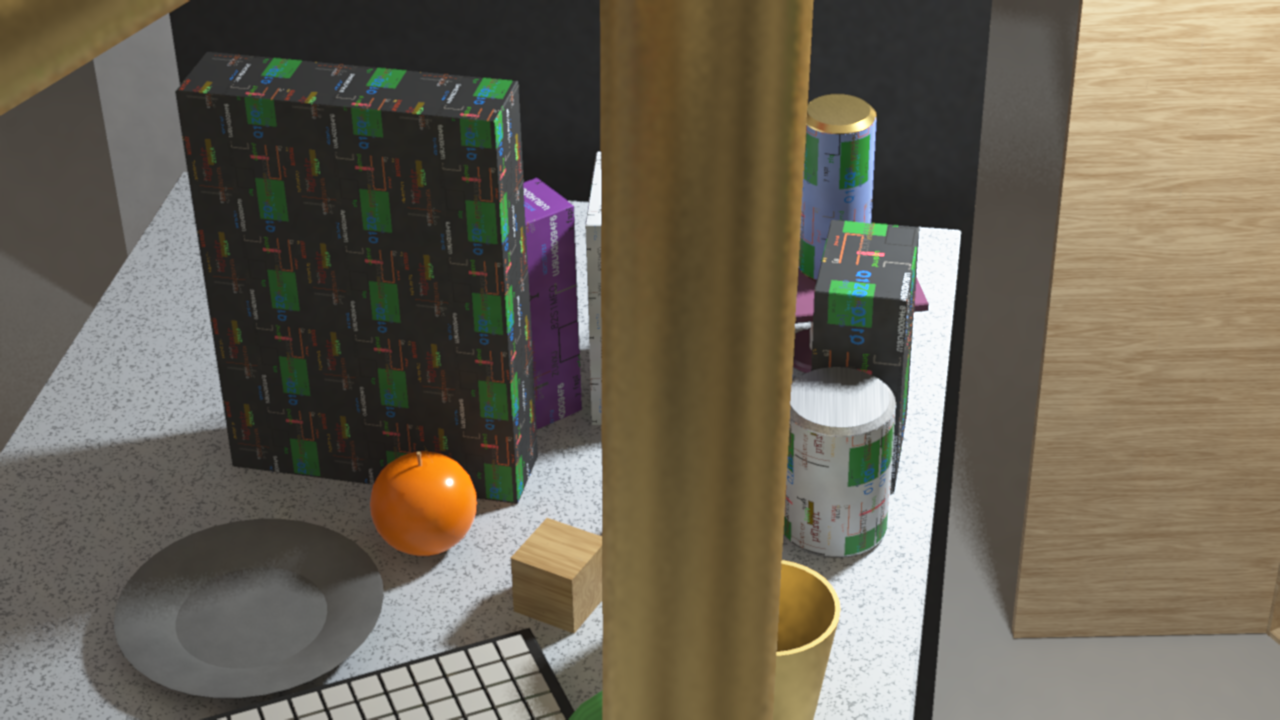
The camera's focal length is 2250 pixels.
1. What's the range from the camera to the box at <364, 266>?
Options: 1.47 meters | 3.13 meters
1.47 meters
2. Say which is nearer to the lens: the plate at <248, 608> or point <74, 75>.
Options: point <74, 75> | the plate at <248, 608>
the plate at <248, 608>
3. Checking: how far is point <418, 438> from my camera right now?
Options: 2.59 meters | 1.54 meters | 0.92 meters
1.54 meters
4. distance camera the block at <558, 575>
Options: 0.42 meters | 0.78 meters | 1.43 meters | 2.62 meters
1.43 meters
